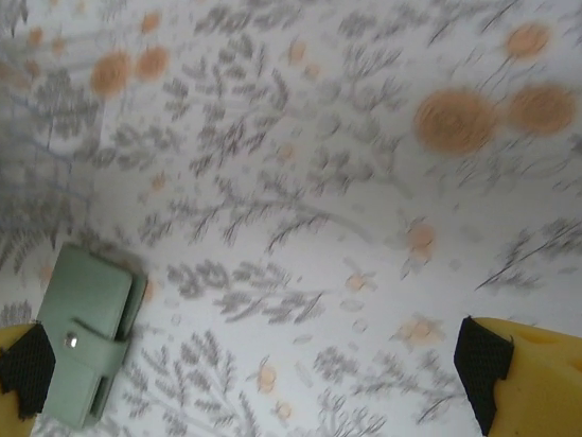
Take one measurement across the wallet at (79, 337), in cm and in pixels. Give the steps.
Real size ≈ 10.7 cm
Opposite edges: (52, 416), (107, 261)
Size in the image = √((107 − 52)² + (416 − 261)²) = 164 px
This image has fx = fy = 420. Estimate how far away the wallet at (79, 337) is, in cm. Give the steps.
Distance = focal length × real size ÷ size in the image = 420 × 10.7 ÷ 164 = 27.4 cm
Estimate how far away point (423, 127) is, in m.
0.23
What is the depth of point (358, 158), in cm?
24.2
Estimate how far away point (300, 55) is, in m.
0.27
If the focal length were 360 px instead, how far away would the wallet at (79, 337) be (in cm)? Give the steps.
Distance = focal length × real size ÷ size in the image = 360 × 10.7 ÷ 164 = 23.5 cm
